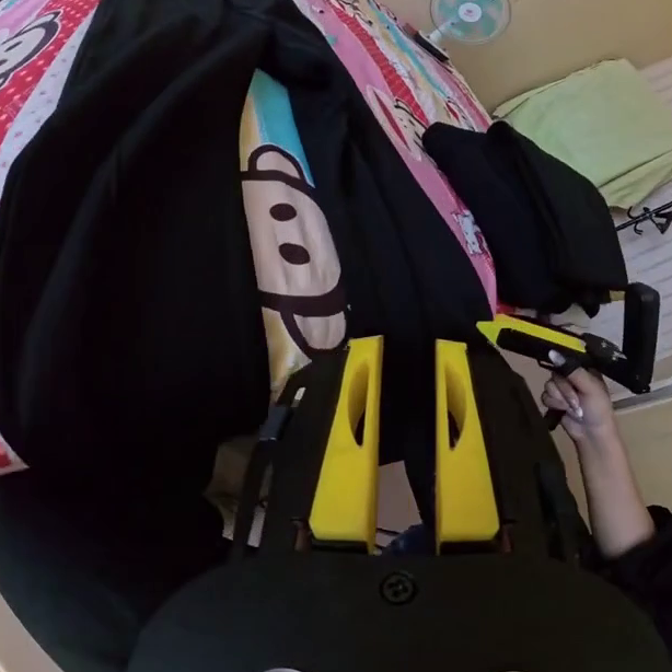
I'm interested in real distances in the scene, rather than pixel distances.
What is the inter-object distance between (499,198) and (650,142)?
196.0 cm

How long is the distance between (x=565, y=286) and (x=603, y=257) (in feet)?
0.395

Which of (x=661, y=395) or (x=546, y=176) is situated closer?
(x=546, y=176)

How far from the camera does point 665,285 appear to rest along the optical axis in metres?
1.284

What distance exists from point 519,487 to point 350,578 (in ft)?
0.148

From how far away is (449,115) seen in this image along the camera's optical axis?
27.23 inches

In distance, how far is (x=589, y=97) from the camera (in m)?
1.201

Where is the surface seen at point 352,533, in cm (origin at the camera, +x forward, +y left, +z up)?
(6.0, -0.2, -4.3)

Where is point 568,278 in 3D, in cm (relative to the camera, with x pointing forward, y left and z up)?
(36.4, -33.6, 9.1)

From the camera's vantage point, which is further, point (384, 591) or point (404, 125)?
point (404, 125)

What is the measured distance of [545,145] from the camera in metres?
1.484

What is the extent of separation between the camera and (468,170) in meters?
0.448

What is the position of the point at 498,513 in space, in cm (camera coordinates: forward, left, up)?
(5.7, -3.5, -4.1)

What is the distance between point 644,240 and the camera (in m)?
1.346

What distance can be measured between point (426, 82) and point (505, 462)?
40.36 inches

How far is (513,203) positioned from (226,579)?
0.535 m

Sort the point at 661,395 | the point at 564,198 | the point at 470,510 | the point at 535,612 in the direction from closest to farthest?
the point at 535,612 < the point at 470,510 < the point at 564,198 < the point at 661,395

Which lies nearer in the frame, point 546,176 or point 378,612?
point 378,612

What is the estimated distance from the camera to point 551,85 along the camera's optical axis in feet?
4.467

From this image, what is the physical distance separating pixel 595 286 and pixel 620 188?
5.850 feet

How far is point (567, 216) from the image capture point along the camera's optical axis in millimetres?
370

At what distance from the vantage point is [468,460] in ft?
0.230

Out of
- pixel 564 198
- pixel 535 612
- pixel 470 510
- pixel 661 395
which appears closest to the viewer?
pixel 535 612
